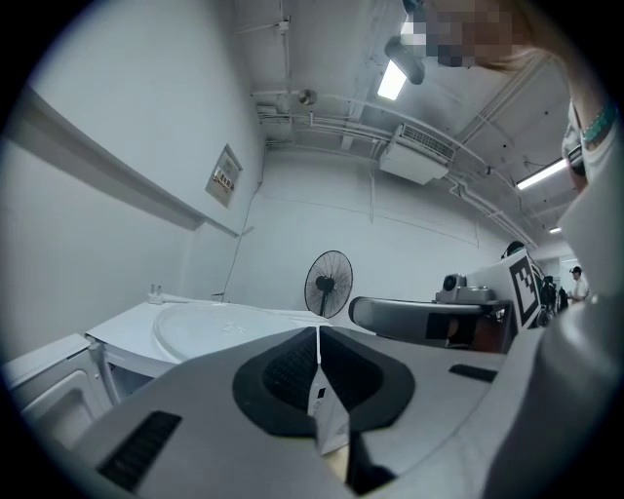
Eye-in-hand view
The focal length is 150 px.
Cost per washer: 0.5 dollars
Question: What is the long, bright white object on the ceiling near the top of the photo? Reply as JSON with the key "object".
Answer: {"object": "ceiling light"}

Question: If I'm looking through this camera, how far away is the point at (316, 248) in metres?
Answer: ~1.87 m

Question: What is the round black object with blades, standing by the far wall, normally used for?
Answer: Moving air to cool people

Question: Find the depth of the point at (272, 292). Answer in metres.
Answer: ~1.75 m

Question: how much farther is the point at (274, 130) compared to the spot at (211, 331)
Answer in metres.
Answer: ~1.52 m

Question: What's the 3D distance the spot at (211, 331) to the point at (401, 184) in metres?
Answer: ~2.74 m

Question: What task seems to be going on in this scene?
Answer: Operating a gripper near a white appliance

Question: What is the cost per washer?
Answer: Each washer costs 0.5 dollars.

